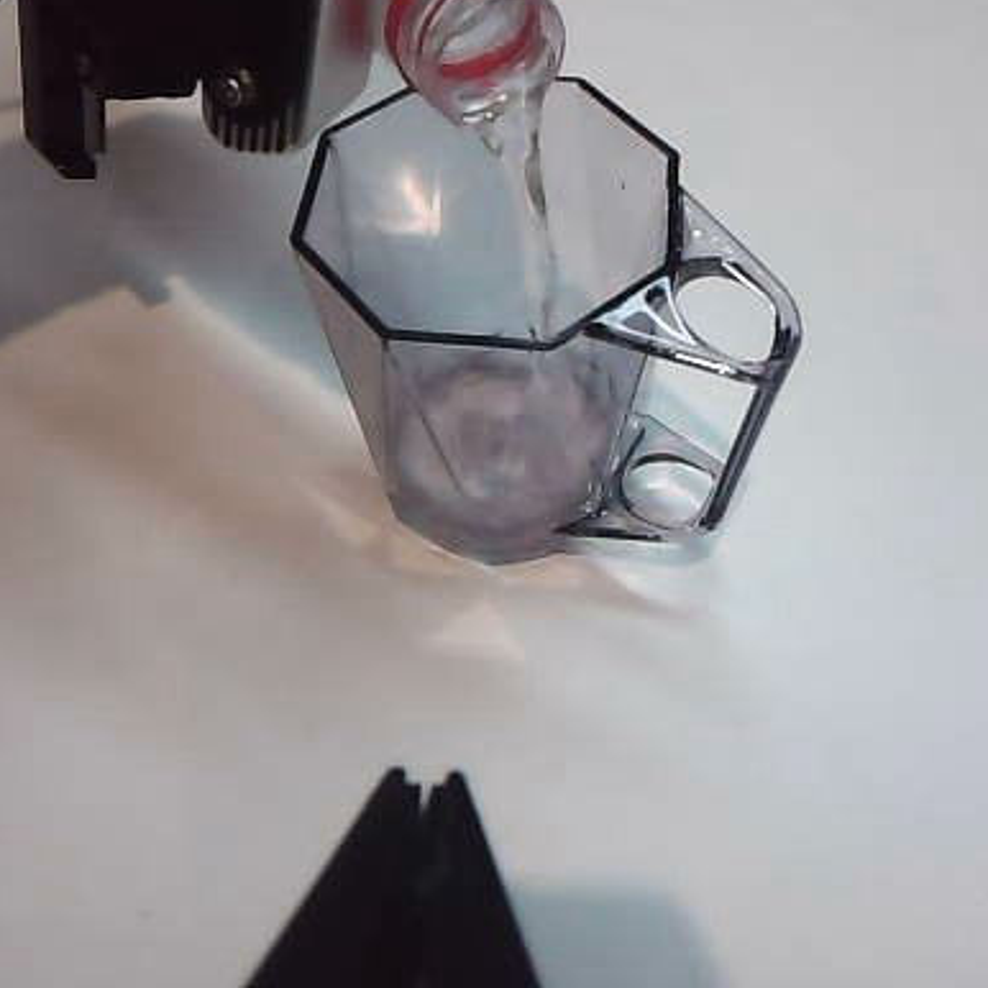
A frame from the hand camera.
Input: For this frame, decide whether the end effector is aligned with the bottle to within 0.6 inches. Format: JSON
Output: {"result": false}
Input: How far does the arm still need to advance before the fingertips are even with the bottle? I need it in inches. Format: JSON
Output: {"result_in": 6.1}
